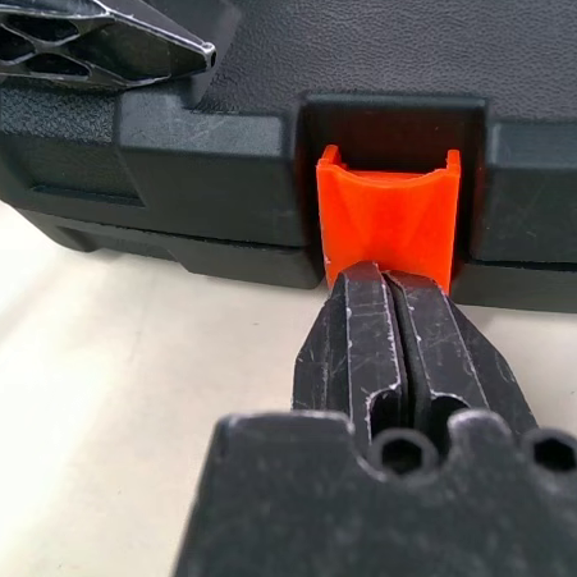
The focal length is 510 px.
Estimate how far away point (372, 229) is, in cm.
9.5
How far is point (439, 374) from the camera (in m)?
0.06
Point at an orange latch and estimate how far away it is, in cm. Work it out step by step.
Location: (393, 219)
Edge pixels: (320, 217), (455, 221)
Apparent size = √((455 - 320)² + (221 - 217)²) = 135 px
Physical size ≈ 2.7 cm
Distance = focal length · physical size / apparent size = 510 · 2.7 / 135 = 10.2 cm
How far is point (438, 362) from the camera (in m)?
0.07
